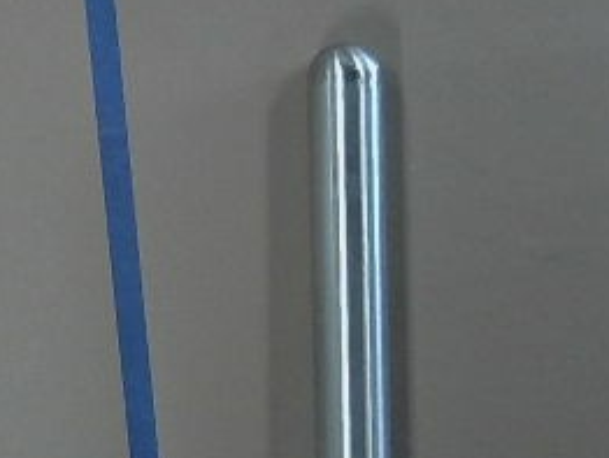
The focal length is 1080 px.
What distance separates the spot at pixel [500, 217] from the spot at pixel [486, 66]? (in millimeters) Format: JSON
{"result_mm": 52}

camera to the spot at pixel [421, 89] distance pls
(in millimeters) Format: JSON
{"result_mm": 373}

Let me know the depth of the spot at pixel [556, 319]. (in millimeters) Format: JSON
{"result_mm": 399}

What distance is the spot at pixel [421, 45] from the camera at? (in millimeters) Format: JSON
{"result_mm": 370}

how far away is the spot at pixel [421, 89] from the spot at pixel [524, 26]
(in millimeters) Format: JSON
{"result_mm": 41}

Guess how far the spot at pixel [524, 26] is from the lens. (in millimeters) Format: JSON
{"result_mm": 378}

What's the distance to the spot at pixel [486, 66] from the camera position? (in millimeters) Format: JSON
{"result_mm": 377}

